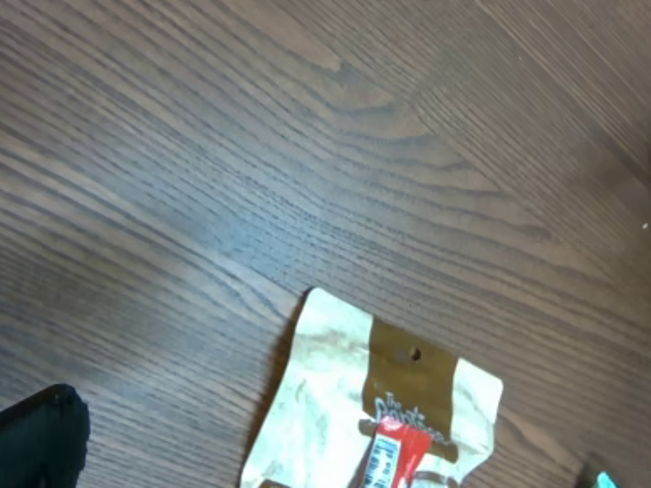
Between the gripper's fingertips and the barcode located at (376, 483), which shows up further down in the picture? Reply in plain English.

In the picture, the barcode located at (376, 483) appears further down.

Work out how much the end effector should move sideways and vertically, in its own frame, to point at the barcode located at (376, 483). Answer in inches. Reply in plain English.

To center the barcode located at (376, 483) on the tool axis, the gripper moves 0.2 inches right and 6.4 inches down.

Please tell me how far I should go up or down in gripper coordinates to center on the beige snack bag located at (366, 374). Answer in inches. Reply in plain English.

In gripper coordinates, the vertical correction needed to align with the beige snack bag located at (366, 374) is 4.9 inches down.

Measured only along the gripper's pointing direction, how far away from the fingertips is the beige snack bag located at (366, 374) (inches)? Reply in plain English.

Projected onto the approach axis, the distance from the fingertips to the beige snack bag located at (366, 374) comes to 5.9 inches.

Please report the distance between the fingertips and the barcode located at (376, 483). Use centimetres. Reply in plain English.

The distance separating the barcode located at (376, 483) from the fingertips is 19.9 centimetres.

